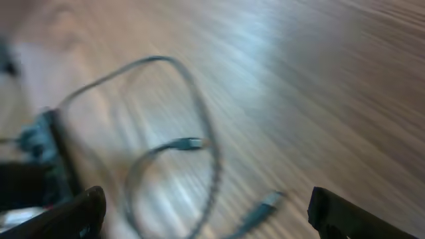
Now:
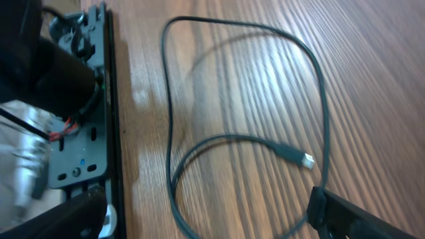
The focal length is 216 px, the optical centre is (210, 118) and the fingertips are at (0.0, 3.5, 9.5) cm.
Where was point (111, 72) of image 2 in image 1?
[63, 155]
